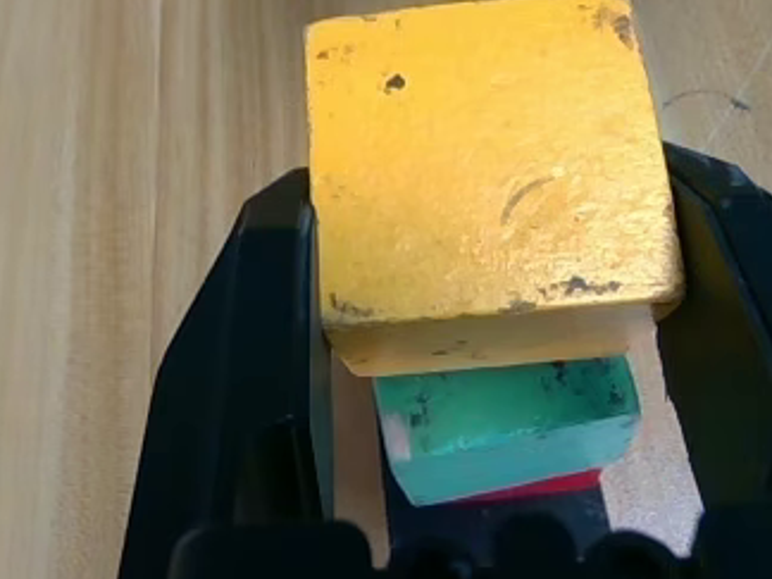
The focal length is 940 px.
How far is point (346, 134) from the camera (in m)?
0.11
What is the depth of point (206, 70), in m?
0.29
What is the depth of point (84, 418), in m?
0.24
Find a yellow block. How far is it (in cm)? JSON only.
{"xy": [487, 158], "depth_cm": 10.8}
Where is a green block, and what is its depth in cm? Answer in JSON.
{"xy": [465, 432], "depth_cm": 14.8}
